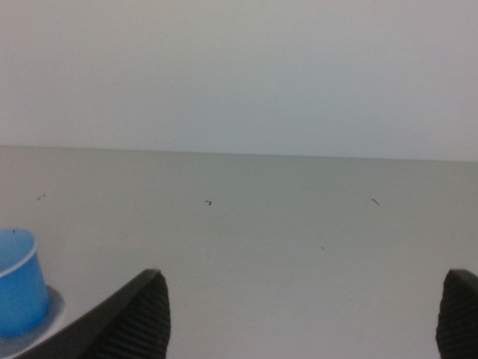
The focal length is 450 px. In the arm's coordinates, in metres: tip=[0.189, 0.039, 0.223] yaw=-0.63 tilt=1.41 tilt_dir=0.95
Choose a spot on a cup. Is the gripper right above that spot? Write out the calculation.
Cup: at (4, 281)
Spot straight below the gripper: below the picture
Error right in the picture ≈ -0.234 m
Error up in the picture ≈ 0.185 m
Picture right, in the arm's axes = (cos(yaw), sin(yaw)) = (cos(-0.63), sin(-0.63)) = (0.808, -0.589)
Picture up, in the arm's axes = (-sin(yaw), cos(yaw)) = (0.589, 0.808)
Move = error right * picture right + error up * picture up = -0.234 * (0.808, -0.589) + 0.185 * (0.589, 0.808) = (-0.080, 0.287) m
Goal = tip + move = (0.189, 0.039) + (-0.080, 0.287) = (0.109, 0.326) m
Distance to move = sqrt((-0.080)^2 + 0.287^2) = 0.298 m
Lined up (within 0.02 m)? 0.298 >= 0.02, so no
